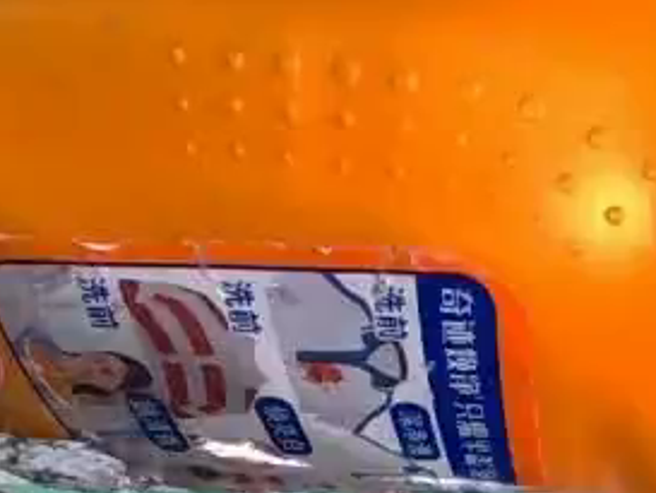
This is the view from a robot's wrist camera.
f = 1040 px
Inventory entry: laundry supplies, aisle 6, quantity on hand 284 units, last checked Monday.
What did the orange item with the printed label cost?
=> The photo can't tell.
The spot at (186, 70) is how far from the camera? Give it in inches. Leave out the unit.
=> 6.2
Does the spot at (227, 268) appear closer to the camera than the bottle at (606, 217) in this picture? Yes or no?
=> no
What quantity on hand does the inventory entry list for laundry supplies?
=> The entry lists 284 units on hand.
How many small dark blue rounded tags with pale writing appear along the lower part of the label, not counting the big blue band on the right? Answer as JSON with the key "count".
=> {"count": 3}
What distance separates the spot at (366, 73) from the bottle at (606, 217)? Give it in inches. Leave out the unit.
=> 1.5
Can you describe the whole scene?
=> A glossy orange surface with rows of small raised bumps fills most of the view, with a bright glare on the right. Below it is a label with a blue band, Chinese characters and several small pictures. A shiny, crinkled pale material shows at the bottom left.
